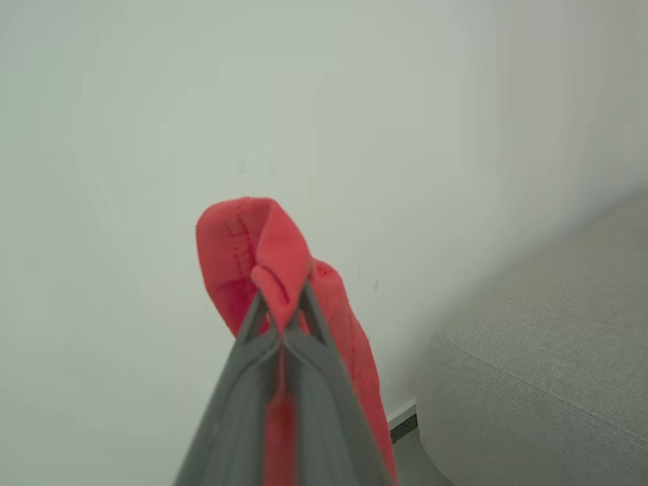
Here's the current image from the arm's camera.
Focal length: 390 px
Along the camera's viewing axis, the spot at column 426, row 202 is 68.8 cm out.
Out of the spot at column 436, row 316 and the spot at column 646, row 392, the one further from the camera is the spot at column 436, row 316.
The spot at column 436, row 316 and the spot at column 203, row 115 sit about 55.3 cm from each other.
